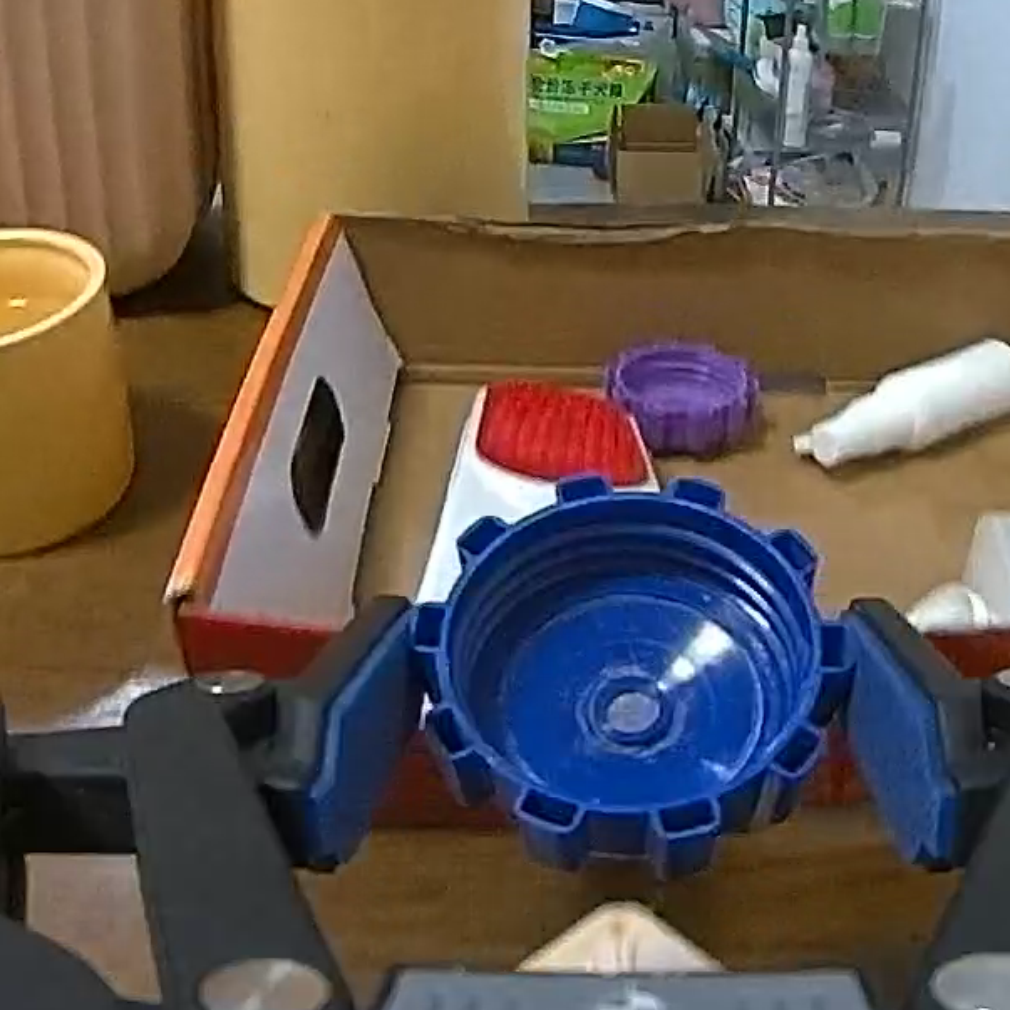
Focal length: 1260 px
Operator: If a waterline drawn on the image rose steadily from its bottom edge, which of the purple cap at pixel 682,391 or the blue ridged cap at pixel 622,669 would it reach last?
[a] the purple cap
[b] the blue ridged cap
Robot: [a] the purple cap
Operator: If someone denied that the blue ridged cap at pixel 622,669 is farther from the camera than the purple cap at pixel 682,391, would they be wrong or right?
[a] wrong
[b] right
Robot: [b] right
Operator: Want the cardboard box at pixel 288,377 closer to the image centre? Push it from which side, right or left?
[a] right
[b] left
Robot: [b] left
